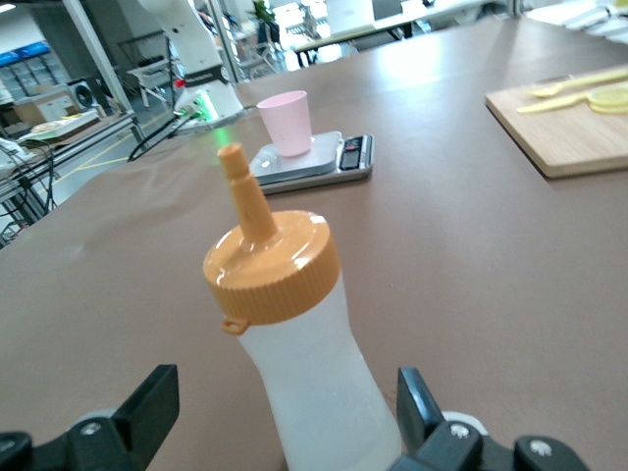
The distance between the lens and the surface at 52,255 is 597mm.
Along the camera's viewing axis, the pink cup at 286,123 is 555mm out.
Of the two, the sauce bottle at 309,378 and the surface at 534,384, the farther is the surface at 534,384.
The distance between the lens and the surface at 574,245 is 331mm.
The range from the camera to the surface at 221,340 is 340mm.
